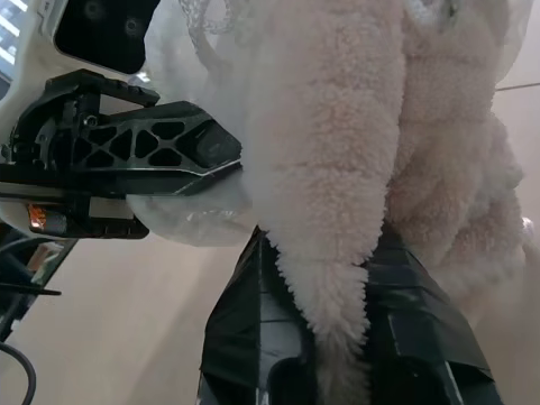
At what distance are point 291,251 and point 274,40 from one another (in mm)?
33

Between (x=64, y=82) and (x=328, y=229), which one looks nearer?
(x=328, y=229)

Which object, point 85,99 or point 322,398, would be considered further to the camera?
point 85,99

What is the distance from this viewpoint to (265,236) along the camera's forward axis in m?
0.066

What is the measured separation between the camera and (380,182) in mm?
60

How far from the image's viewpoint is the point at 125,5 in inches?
6.22

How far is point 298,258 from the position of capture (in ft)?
0.197

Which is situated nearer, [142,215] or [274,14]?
[274,14]

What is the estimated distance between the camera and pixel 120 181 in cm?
13.0

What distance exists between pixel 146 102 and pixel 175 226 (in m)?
0.049

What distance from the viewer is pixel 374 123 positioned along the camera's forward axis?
0.060 metres

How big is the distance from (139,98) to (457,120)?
11.1cm

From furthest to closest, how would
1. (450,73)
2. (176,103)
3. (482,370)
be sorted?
1. (176,103)
2. (450,73)
3. (482,370)

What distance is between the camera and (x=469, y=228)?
102 mm

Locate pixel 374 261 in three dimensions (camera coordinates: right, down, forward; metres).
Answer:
(0.014, 0.008, 0.061)

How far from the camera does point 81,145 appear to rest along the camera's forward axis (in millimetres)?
137

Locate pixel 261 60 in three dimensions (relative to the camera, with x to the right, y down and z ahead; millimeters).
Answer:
(-1, -23, 70)

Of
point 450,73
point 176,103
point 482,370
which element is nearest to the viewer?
point 482,370

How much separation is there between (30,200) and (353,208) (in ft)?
0.365

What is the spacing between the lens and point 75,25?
154 millimetres

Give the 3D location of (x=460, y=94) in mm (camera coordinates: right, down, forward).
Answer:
(34, -19, 78)

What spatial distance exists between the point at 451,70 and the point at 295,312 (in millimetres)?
49

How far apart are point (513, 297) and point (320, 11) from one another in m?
0.152
